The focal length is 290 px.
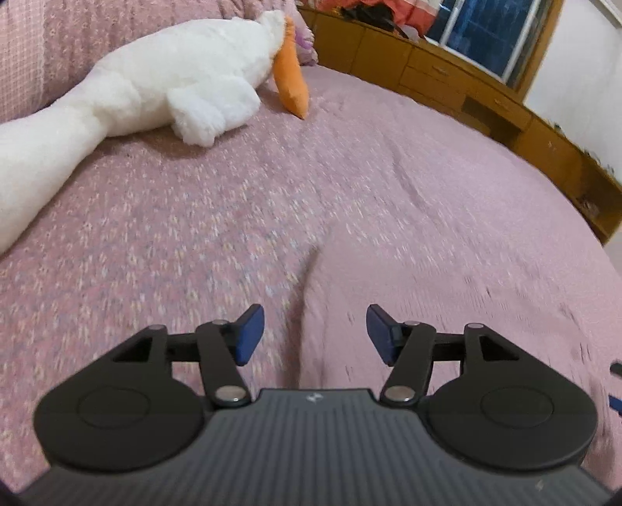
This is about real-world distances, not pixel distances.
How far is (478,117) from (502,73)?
726 mm

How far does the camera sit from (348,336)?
228 millimetres

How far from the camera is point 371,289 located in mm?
273

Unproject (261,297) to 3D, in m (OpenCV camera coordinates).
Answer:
(-0.045, 0.046, 0.236)

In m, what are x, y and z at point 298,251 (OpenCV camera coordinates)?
(-0.017, 0.009, 0.290)

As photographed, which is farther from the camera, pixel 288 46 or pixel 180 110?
pixel 288 46

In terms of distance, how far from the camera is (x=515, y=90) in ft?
6.589

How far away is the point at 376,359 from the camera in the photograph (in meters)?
0.217

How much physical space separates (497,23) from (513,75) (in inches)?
21.46

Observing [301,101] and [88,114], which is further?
[301,101]

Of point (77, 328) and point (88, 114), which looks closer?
point (77, 328)

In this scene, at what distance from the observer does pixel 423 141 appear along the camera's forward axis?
0.703m

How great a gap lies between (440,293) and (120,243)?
32.9 centimetres

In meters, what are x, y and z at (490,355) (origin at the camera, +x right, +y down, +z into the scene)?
(0.057, 0.037, 0.078)

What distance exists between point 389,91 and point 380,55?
853 millimetres

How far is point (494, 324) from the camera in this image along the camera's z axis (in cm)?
28.7

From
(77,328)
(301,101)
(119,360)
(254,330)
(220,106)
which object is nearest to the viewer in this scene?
(119,360)

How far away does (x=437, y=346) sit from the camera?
0.091 m

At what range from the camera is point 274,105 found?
1.907 ft

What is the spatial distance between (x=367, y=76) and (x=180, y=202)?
2.050m

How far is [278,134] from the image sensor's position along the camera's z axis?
0.478 metres

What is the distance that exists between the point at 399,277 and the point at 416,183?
0.256 metres

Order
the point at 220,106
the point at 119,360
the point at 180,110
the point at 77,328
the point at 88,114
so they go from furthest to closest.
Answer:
1. the point at 220,106
2. the point at 180,110
3. the point at 88,114
4. the point at 77,328
5. the point at 119,360
